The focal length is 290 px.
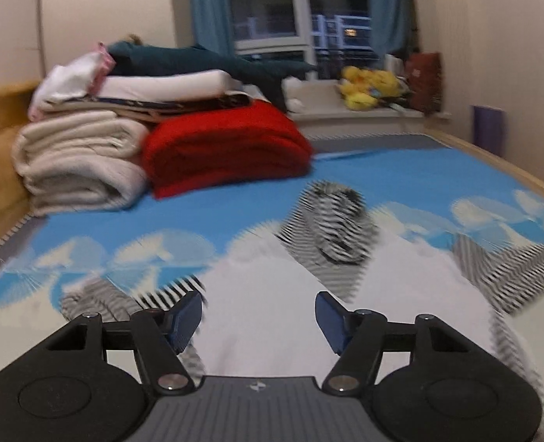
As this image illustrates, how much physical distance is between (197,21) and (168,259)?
1.780 metres

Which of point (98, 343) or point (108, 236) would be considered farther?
point (108, 236)

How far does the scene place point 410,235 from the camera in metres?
0.628

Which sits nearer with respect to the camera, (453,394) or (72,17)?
(453,394)

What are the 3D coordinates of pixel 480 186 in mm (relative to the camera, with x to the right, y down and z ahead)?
(726, -123, 809)

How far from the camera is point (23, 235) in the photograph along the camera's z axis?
0.808 m

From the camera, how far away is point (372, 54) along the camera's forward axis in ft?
6.059

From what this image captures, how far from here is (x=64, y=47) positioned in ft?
3.605

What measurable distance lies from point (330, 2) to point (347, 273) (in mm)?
2259

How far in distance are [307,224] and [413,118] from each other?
1184 mm

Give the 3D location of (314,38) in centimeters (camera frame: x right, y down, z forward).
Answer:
(34.5, -144.5, 194.6)

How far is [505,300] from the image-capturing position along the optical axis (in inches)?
14.99

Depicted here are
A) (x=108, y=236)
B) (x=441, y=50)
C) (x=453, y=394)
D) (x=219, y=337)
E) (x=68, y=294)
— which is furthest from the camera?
(x=441, y=50)

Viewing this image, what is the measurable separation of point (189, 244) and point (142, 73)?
2.525ft

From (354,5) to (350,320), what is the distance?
8.300ft

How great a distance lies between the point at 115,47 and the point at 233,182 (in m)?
0.768

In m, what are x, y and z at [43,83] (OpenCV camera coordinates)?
(-1.027, -0.634, 0.894)

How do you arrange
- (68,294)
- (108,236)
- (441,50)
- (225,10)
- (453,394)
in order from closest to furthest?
(453,394) < (68,294) < (108,236) < (441,50) < (225,10)

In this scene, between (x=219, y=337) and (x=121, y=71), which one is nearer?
(x=219, y=337)

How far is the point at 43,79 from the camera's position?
1143mm

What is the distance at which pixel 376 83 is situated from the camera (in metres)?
1.414

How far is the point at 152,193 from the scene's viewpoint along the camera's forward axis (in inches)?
40.18

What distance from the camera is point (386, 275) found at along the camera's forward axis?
51.0 cm
